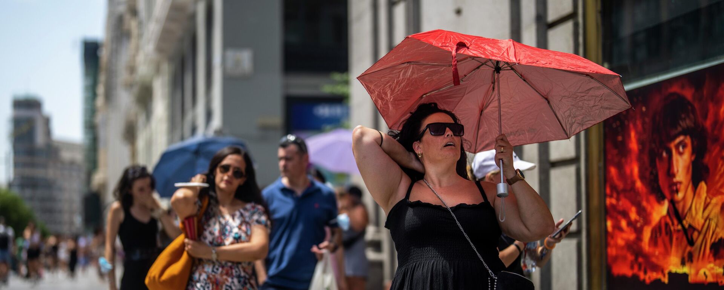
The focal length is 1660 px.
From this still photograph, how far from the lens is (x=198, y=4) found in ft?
163

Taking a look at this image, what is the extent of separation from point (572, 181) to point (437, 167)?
5258 mm

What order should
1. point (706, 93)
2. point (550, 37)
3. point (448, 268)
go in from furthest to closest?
point (550, 37) → point (706, 93) → point (448, 268)

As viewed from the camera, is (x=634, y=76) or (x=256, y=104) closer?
(x=634, y=76)

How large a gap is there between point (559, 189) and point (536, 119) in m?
4.92

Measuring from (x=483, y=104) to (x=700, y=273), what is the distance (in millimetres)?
2244

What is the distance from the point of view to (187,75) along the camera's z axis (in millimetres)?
56375

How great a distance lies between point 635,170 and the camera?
38.1ft

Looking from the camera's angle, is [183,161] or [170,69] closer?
[183,161]

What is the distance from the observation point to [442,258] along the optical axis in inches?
293

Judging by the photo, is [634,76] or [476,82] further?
[634,76]

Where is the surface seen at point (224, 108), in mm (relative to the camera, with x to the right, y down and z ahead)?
(-3529, -932, 42437)

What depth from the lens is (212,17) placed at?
153 ft

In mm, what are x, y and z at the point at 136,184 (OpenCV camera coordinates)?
(-1996, 345, 14656)

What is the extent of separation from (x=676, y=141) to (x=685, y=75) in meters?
0.43

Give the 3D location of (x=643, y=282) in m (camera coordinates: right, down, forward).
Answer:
(1.93, 0.94, 11.40)

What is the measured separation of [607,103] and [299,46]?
123 ft

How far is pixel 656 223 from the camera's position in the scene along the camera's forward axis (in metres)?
11.2

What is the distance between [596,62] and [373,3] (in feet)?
34.9

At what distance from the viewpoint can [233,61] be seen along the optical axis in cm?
4253

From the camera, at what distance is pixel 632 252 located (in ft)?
38.2

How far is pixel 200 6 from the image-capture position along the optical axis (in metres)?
48.8

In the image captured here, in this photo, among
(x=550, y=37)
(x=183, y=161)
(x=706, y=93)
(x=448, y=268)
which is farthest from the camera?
(x=183, y=161)
